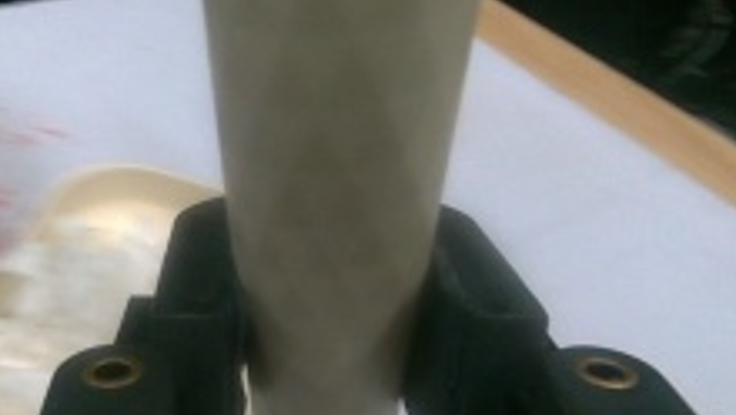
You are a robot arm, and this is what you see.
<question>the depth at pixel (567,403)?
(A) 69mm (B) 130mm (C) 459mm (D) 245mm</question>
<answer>(A)</answer>
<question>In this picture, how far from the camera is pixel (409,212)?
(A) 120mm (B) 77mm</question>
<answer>(B)</answer>
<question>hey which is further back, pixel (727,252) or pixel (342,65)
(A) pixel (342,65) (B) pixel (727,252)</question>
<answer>(B)</answer>
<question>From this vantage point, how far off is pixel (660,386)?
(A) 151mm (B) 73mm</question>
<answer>(B)</answer>
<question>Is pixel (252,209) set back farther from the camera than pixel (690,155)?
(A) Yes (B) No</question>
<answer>(B)</answer>
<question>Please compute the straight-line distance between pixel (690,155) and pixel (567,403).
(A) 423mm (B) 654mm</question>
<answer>(A)</answer>
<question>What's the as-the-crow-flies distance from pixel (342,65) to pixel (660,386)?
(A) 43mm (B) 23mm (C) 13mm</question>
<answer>(A)</answer>
